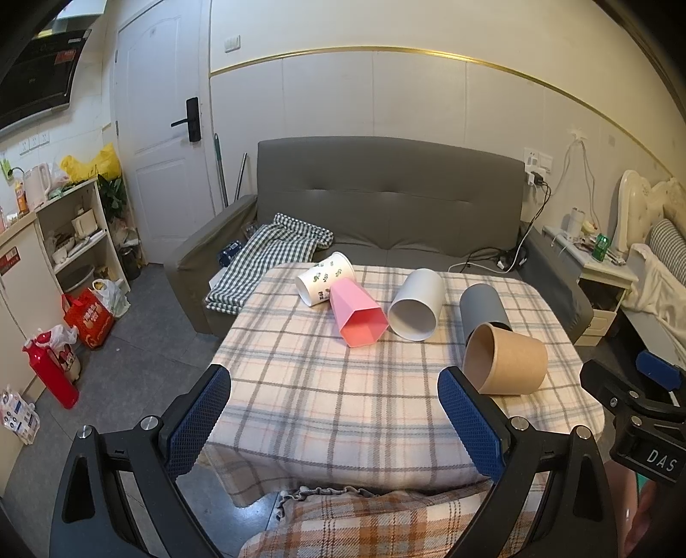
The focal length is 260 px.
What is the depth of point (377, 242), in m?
1.048
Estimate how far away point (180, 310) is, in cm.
120.8
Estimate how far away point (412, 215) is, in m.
0.976
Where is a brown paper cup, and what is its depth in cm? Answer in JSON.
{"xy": [503, 363], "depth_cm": 22.5}
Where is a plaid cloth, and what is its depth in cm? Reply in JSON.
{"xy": [284, 241], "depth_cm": 96.8}
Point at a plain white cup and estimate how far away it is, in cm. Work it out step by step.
Position in the image: (427, 287)
Endpoints: (396, 293), (439, 315)
Size in pixels = sqrt((439 - 396)^2 + (315 - 293)^2) = 48 px
True size: about 6.4 cm
Depth = focal length * true size / size in pixels = 260 * 6.4 / 48 = 34.7 cm
